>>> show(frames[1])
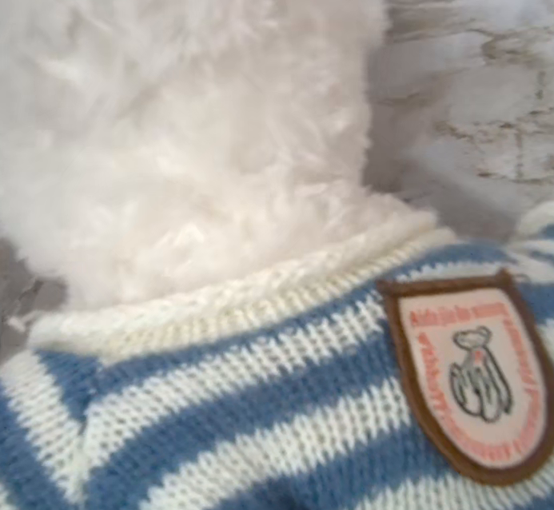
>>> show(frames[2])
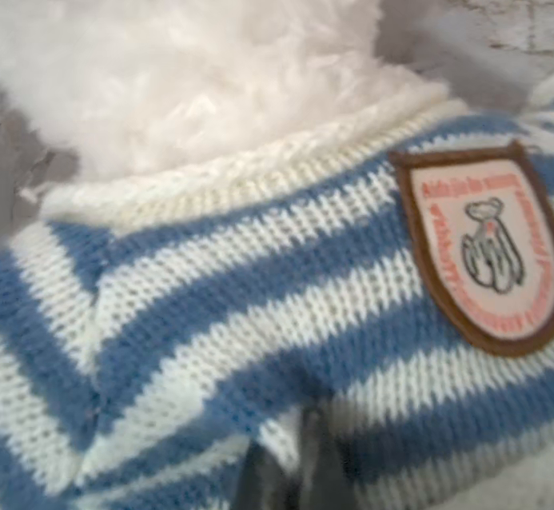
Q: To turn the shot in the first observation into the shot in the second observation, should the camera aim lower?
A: yes
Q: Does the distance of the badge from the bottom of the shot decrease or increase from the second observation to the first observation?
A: decrease
